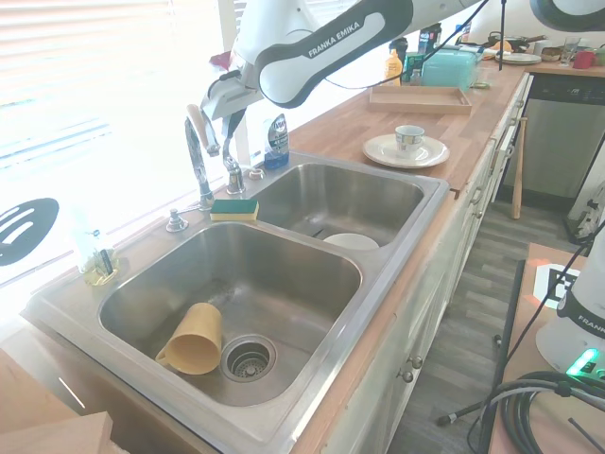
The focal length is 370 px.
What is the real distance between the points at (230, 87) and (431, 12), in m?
0.36
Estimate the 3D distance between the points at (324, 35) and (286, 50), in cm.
6.3
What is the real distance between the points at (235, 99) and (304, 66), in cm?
22.0
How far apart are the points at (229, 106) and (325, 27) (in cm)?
27.3
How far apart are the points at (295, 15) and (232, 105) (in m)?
0.21
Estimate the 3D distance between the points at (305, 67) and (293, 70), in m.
0.02
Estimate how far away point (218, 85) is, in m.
0.68
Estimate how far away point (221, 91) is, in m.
0.68
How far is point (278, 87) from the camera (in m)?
0.58
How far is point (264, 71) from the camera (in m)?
0.58
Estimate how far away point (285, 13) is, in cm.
60.4
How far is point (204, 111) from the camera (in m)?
0.71
